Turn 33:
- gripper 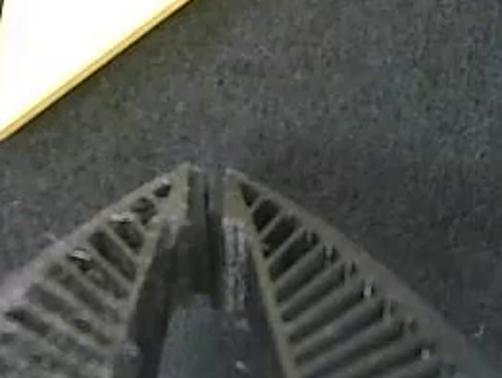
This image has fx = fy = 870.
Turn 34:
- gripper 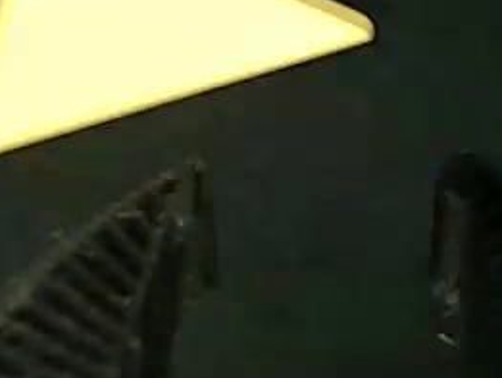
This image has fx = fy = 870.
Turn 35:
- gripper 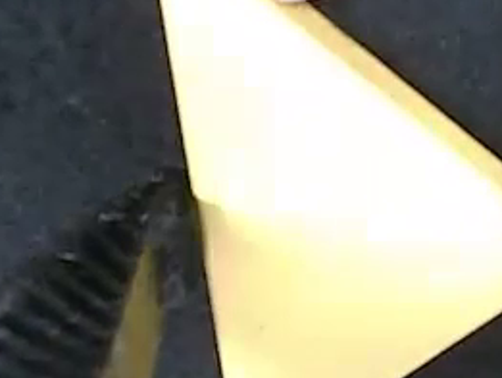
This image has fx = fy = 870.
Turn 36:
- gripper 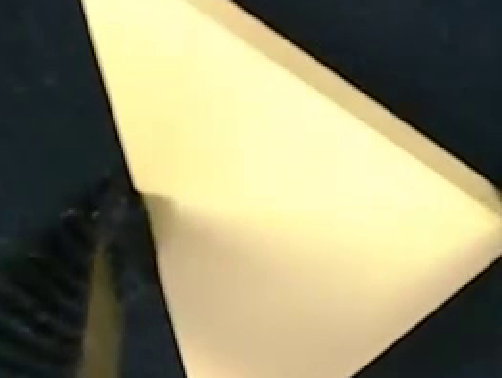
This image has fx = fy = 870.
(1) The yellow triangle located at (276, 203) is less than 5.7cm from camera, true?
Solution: nope
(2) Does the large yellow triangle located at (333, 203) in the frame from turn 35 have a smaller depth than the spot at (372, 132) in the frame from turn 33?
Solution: yep
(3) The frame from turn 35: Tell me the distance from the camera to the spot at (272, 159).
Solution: around 11.3cm
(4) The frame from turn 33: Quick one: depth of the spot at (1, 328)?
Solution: around 9.6cm
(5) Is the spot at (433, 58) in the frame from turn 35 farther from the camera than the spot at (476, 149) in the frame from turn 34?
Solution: nope
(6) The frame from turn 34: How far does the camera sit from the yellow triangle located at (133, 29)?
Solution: around 17.3cm
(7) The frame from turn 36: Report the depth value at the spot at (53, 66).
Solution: around 12.7cm
